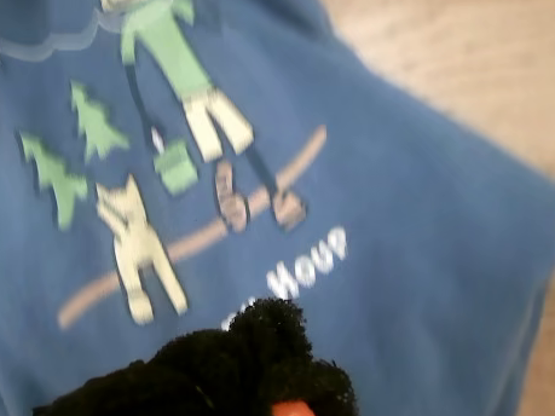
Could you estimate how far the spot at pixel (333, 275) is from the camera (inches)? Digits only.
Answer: 6.2
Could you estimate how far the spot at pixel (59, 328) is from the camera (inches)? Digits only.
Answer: 5.4
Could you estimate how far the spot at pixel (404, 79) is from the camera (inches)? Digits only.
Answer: 7.7
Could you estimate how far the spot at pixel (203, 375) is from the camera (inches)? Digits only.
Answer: 3.0
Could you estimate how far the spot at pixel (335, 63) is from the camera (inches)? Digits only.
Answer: 6.6
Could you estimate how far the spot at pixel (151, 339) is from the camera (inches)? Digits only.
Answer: 5.6
